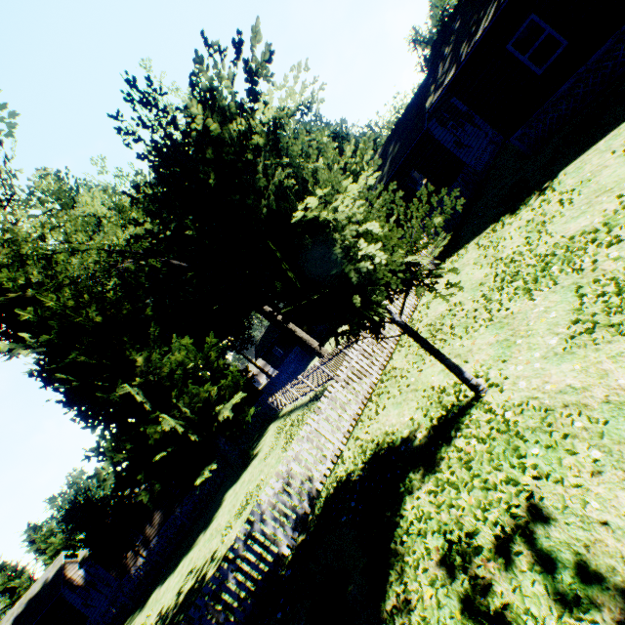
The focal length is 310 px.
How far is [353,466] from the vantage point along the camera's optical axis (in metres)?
7.49

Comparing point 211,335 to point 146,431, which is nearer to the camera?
point 146,431

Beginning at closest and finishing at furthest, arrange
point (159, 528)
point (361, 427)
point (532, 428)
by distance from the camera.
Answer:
point (532, 428)
point (361, 427)
point (159, 528)

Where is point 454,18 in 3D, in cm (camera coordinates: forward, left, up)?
(1423, -647, 1341)

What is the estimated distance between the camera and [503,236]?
30.6 feet

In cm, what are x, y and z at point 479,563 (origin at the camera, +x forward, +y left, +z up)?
(339, -181, -273)

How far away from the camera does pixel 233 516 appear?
13.9 m

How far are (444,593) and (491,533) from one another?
38.5 inches

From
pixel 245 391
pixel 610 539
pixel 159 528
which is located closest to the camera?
pixel 610 539

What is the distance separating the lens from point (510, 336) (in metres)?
5.76

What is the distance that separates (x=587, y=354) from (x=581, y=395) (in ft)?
2.12

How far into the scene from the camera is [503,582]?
3.32 m

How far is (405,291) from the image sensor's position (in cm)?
520

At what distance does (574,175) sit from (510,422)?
746 cm

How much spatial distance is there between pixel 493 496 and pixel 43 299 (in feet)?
72.5

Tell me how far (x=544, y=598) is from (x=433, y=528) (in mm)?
1541

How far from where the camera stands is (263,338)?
5059 cm

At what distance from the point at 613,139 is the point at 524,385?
7.41 meters

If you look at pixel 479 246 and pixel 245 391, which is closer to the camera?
pixel 479 246

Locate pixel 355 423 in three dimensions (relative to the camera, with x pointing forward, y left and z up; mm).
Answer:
(8977, -1248, -3184)

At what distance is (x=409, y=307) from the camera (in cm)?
1177

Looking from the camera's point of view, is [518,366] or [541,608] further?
[518,366]

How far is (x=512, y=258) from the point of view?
7.82 m
